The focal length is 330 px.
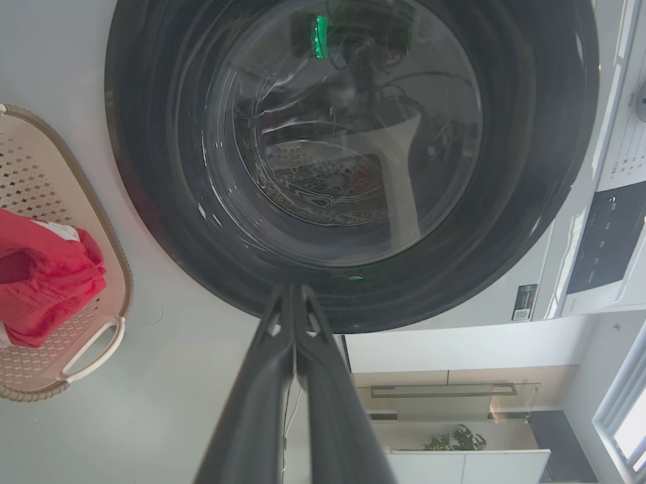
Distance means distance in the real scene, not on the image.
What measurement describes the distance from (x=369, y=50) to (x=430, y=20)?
0.06 metres

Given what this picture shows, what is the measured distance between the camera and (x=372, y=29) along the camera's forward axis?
0.35 metres

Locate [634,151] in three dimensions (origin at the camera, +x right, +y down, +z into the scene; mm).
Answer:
(361, -105, 405)

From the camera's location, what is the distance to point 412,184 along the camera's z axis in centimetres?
42.6

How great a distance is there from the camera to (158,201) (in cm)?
38.3

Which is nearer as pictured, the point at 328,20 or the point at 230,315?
the point at 328,20

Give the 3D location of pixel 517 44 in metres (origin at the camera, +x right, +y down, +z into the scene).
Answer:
(0.177, -0.181, 0.318)

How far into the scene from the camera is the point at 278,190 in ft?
1.46

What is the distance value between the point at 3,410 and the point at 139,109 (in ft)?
1.49

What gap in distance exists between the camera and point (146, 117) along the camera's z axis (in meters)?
0.34

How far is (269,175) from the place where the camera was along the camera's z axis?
434 millimetres

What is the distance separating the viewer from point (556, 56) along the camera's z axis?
12.10 inches

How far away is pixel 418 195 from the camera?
427 mm

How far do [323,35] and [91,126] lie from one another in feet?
0.94

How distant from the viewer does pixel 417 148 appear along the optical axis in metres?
0.41

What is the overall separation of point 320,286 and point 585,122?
12.72 inches

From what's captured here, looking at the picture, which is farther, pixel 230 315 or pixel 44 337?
pixel 230 315

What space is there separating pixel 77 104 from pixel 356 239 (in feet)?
1.26

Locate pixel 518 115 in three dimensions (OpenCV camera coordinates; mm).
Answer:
(193, -125, 345)

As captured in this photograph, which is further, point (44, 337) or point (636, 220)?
point (636, 220)

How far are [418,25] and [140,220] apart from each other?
0.40 metres
